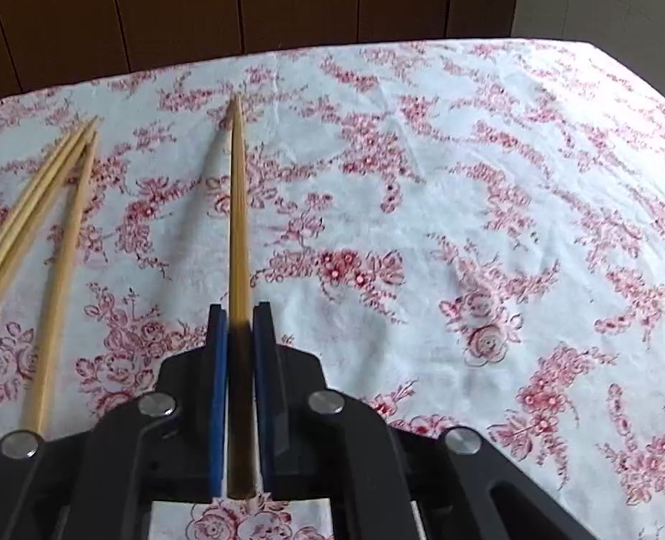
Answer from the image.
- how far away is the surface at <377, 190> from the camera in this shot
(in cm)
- approximately 23.1 centimeters
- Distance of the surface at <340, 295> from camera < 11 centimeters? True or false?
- false
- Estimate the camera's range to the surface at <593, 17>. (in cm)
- approximately 116.5 centimeters
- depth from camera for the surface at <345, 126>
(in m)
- approximately 0.267 meters
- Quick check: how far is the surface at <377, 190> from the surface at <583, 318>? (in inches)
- approximately 4.9 inches
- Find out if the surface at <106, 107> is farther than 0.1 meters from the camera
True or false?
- true
